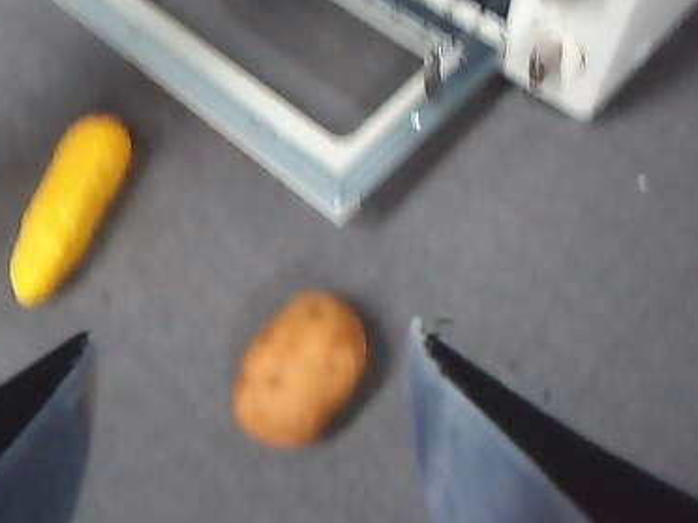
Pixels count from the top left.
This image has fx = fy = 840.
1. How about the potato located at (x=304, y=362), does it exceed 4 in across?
no
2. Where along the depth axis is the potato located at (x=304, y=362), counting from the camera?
46.3 cm
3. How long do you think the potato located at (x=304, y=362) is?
9.1 cm
